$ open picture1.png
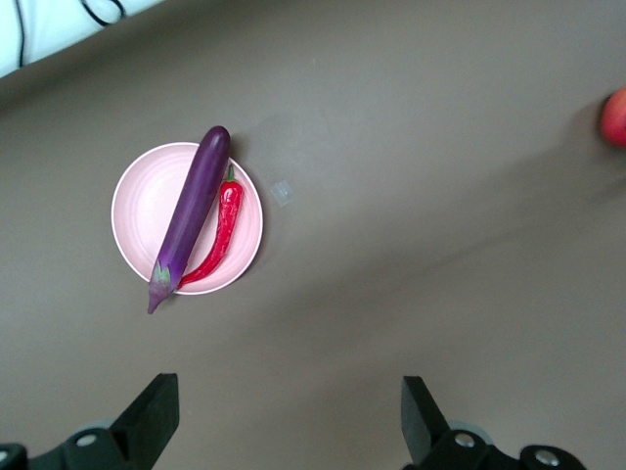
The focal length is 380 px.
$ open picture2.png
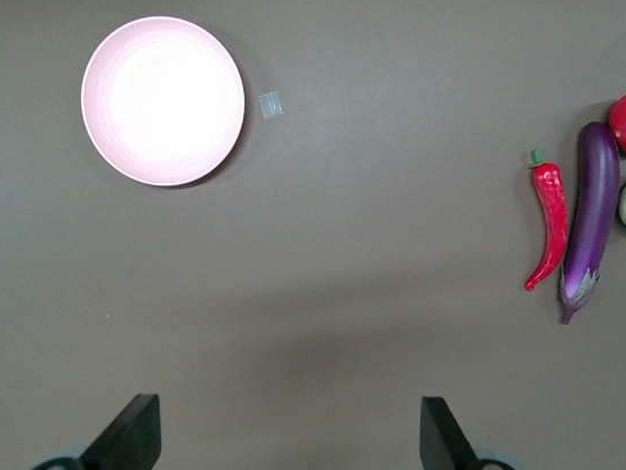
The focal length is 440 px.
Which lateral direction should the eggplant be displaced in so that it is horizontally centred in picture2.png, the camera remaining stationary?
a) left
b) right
a
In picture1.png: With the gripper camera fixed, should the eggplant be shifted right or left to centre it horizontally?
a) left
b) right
b
